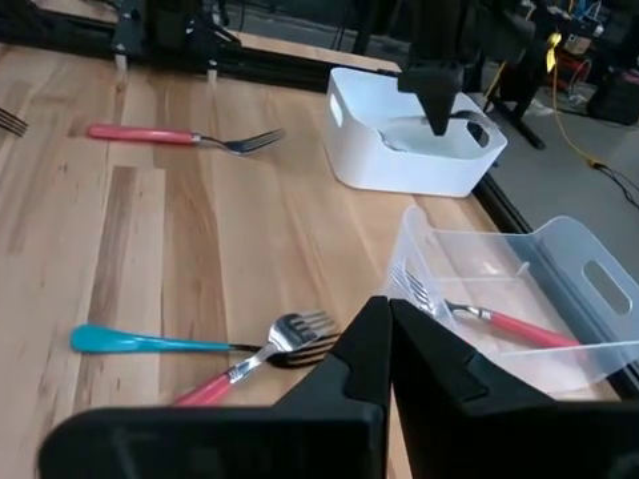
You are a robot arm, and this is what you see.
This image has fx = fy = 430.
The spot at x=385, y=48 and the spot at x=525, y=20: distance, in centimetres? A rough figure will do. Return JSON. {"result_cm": 316}
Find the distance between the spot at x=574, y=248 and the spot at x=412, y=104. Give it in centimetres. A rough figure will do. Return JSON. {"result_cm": 28}
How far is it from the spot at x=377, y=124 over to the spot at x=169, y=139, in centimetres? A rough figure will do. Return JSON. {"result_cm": 26}
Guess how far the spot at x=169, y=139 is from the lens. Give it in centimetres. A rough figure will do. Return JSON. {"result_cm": 46}
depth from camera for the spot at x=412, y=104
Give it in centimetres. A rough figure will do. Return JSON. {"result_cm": 56}
